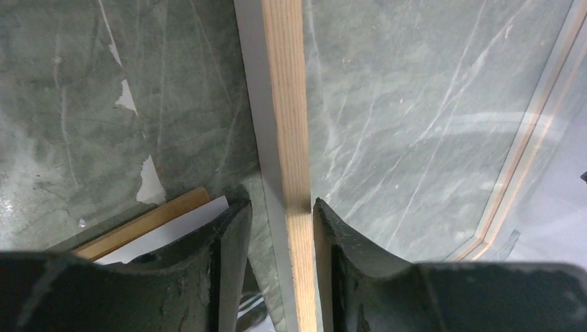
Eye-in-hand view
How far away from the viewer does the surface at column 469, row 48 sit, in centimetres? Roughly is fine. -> 20 centimetres
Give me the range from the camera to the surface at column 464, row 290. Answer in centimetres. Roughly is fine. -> 3 centimetres
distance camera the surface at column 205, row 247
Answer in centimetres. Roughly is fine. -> 8 centimetres
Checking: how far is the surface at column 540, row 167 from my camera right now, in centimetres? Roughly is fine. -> 48 centimetres
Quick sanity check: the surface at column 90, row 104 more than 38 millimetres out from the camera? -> Yes
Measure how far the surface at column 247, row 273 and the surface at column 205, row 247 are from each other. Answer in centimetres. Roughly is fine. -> 10 centimetres
